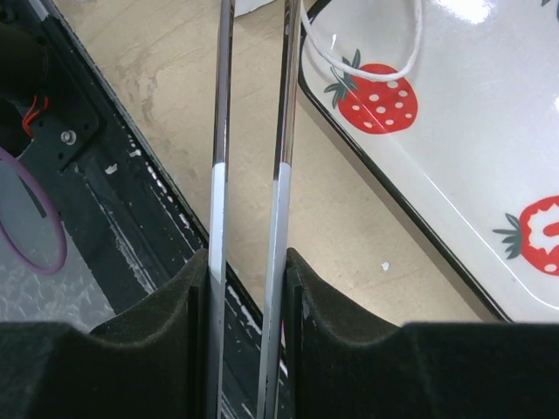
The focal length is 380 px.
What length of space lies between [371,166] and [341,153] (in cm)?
2.8

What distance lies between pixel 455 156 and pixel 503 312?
97 millimetres

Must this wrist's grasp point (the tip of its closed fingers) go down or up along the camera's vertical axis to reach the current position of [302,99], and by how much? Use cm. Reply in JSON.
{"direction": "up", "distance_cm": 9.6}

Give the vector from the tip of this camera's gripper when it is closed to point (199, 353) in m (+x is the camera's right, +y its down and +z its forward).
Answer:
(-0.007, 0.018, -0.057)

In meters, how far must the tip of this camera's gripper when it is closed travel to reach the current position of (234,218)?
0.147

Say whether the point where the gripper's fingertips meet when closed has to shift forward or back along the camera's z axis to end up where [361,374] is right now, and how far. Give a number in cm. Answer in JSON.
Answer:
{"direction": "back", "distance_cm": 10.1}

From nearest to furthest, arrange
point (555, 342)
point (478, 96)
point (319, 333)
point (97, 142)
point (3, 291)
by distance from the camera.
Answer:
point (555, 342) < point (319, 333) < point (478, 96) < point (97, 142) < point (3, 291)

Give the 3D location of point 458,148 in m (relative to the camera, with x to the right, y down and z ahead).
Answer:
(0.110, -0.037, 0.241)

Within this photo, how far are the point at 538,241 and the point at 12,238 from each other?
445 millimetres

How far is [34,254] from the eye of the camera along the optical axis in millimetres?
354

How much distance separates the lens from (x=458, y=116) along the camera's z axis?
0.240 m

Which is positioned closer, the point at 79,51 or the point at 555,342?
the point at 555,342

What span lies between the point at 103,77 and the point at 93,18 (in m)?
0.054

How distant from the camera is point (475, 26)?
9.29 inches

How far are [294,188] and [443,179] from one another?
0.320ft

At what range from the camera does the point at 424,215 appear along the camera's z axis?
0.248 meters

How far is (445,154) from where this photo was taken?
0.798 ft

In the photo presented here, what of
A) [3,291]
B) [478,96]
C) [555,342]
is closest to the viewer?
[555,342]

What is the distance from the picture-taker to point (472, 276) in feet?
0.775

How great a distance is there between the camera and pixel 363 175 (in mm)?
262

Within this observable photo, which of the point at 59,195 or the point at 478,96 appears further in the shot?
the point at 59,195

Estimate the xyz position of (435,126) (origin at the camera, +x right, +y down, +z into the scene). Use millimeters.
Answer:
(97, -52, 244)

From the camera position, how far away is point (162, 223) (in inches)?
12.26

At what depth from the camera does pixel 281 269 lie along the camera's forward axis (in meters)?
0.127

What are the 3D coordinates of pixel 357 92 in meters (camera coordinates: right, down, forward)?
(0.052, -0.079, 0.258)

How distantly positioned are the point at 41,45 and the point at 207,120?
18.1cm

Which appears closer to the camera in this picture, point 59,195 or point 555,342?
point 555,342
